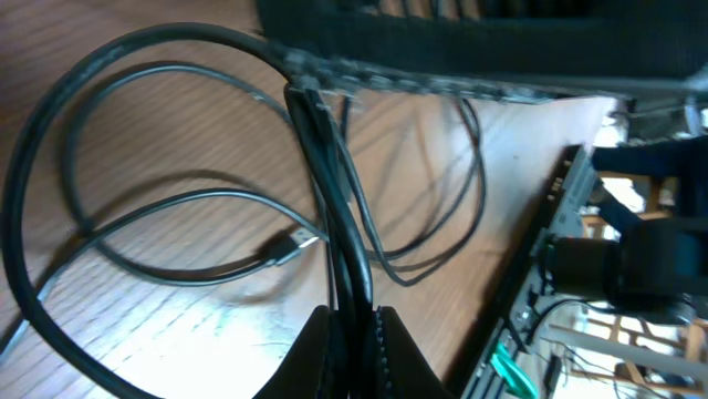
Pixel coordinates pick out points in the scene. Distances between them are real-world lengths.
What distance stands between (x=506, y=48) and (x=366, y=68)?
0.97 inches

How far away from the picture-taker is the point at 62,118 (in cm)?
15.9

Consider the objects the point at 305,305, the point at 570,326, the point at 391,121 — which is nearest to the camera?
the point at 305,305

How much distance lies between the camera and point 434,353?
1.032 ft

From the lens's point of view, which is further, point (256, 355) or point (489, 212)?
point (489, 212)

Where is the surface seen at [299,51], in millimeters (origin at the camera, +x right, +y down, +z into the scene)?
(-11, -29, 69)

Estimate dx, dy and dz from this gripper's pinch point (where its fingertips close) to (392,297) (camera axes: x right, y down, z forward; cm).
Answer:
(2.9, 4.3, 18.9)

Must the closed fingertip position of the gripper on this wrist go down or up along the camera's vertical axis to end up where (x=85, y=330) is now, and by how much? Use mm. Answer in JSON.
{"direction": "down", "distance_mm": 26}

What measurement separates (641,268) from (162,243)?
0.36 meters

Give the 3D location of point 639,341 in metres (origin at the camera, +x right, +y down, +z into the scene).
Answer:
(1.864, 0.931, 2.335)

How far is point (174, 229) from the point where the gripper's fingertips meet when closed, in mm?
132

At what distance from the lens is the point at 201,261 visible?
195 millimetres

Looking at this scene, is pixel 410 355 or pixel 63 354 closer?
pixel 410 355

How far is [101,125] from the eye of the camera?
6.61 inches

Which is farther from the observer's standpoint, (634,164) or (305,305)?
(634,164)

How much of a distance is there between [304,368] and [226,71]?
18.9cm

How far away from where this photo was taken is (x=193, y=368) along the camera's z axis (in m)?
0.19

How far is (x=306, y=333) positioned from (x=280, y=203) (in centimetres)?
15.0

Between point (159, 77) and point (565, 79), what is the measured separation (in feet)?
0.62

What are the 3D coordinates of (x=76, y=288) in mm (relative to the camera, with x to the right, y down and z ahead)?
(-126, 40, 160)

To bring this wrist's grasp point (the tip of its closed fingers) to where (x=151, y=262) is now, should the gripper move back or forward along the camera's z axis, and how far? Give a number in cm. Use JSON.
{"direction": "forward", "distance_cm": 8.4}

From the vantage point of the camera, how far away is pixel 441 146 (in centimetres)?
33.1

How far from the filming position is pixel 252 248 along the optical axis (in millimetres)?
213

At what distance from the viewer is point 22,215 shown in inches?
5.89

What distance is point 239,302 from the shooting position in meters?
0.21

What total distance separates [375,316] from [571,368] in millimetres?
2893

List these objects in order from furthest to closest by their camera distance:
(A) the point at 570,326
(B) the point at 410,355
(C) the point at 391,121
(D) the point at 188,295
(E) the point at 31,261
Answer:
(A) the point at 570,326
(C) the point at 391,121
(D) the point at 188,295
(E) the point at 31,261
(B) the point at 410,355
